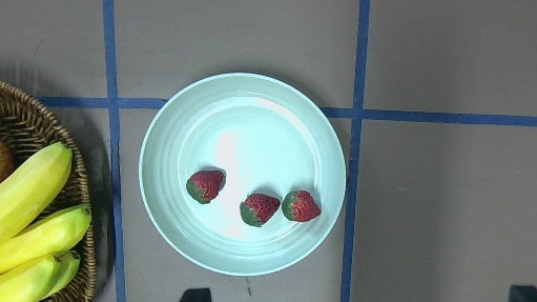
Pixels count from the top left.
- How wide is the pale mint-green plate, so I know how far to open the claw? Roughly is fine.
- 0.20 m
- How far back from the lens is the pale mint-green plate? Roughly is fine.
- 0.48 m
